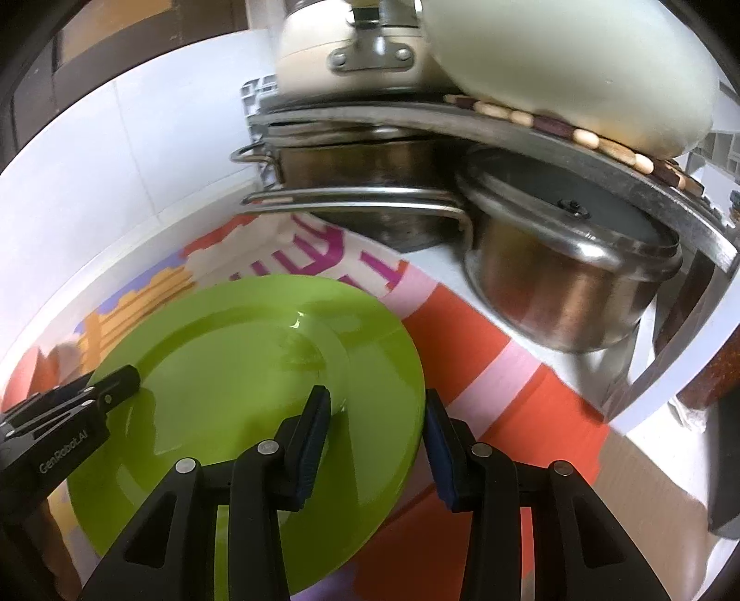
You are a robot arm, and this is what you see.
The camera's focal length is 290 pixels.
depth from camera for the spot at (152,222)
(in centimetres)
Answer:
23.7cm.
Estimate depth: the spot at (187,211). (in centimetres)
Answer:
25.5cm.
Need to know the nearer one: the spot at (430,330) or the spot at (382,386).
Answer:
The spot at (382,386).
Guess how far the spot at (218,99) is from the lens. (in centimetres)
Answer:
20.5cm.
